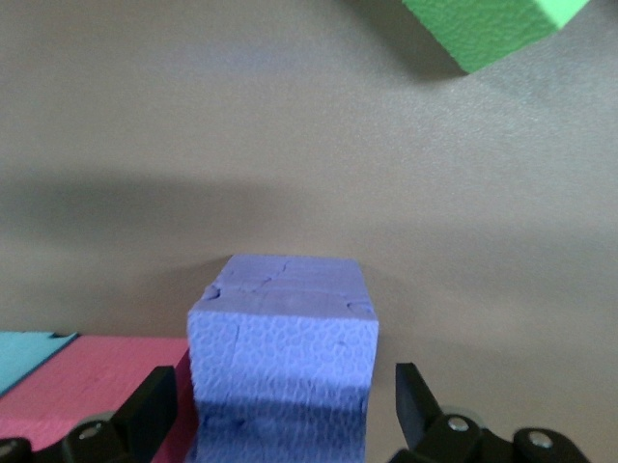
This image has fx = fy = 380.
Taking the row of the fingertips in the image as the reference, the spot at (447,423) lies below it.
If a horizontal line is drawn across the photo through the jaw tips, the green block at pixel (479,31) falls above it.
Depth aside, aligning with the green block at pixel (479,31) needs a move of 6.8cm right and 13.2cm up.
